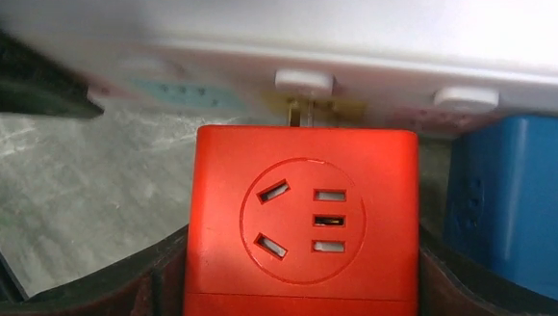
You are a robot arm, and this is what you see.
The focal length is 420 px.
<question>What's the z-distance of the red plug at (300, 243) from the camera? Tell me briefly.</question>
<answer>The depth is 10.3 centimeters.</answer>
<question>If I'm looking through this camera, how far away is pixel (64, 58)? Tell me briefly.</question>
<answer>Depth: 11.4 centimeters.</answer>
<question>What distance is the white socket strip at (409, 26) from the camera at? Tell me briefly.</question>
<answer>The white socket strip at (409, 26) sits about 8.9 centimeters away.</answer>
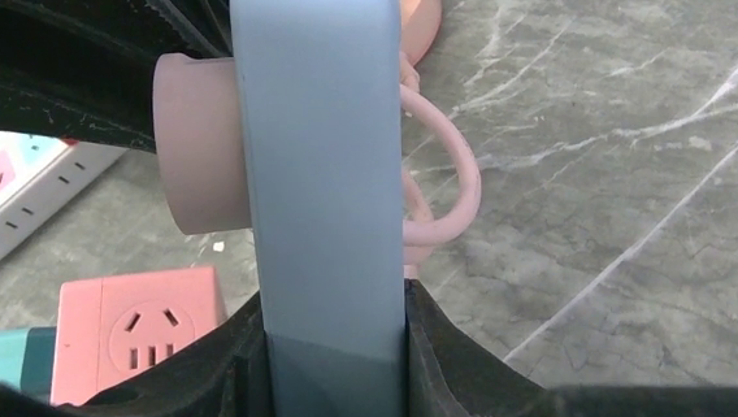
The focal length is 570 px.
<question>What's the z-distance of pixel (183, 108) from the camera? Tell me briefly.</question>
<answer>The depth is 10.0 centimeters.</answer>
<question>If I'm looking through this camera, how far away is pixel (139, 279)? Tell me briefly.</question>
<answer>Depth: 22.0 centimeters.</answer>
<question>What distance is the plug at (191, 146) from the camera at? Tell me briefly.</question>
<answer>The plug at (191, 146) sits about 10.0 centimeters away.</answer>
